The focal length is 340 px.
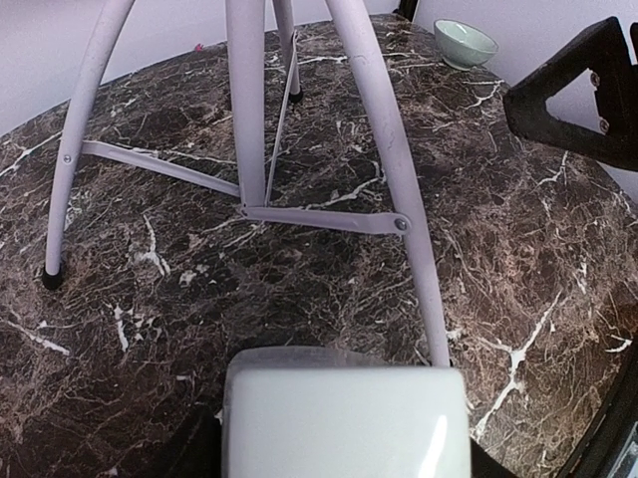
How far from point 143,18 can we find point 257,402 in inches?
21.82

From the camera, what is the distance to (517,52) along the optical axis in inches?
20.39

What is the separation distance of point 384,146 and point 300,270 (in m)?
0.166

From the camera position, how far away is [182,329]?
24.5 cm

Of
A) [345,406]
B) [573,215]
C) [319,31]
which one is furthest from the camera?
[319,31]

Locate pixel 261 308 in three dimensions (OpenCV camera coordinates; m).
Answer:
(-0.038, 0.053, 0.260)

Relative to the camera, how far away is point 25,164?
1.055 ft

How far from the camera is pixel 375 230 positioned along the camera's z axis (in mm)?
162

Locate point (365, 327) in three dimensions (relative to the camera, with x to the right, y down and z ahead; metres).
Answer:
(0.043, 0.068, 0.259)

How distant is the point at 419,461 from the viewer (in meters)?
0.059

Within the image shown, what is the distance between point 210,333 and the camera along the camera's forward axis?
0.245m

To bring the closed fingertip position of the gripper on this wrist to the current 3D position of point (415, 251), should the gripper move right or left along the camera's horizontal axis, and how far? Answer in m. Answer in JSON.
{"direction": "right", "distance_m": 0.047}

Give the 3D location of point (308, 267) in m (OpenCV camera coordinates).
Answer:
(-0.002, 0.022, 0.283)

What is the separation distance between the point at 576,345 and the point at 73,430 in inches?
17.75

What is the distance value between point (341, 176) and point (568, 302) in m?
0.276

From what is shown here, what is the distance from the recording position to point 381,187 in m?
0.337

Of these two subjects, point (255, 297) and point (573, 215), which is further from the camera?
point (573, 215)

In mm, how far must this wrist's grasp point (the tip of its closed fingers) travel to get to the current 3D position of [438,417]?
41

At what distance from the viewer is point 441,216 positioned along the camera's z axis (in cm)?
32.5

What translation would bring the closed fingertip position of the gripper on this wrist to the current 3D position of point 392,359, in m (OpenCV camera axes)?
(0.060, 0.037, 0.153)

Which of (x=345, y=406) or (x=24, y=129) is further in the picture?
(x=24, y=129)

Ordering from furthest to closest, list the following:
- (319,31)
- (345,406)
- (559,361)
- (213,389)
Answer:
(319,31) → (559,361) → (213,389) → (345,406)

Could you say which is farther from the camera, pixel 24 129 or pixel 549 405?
pixel 24 129

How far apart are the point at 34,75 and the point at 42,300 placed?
1.175 feet

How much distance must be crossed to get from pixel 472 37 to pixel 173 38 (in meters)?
0.515

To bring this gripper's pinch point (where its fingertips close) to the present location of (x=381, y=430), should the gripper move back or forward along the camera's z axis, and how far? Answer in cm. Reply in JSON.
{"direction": "back", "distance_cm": 3.1}

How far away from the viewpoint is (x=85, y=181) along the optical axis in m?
0.313
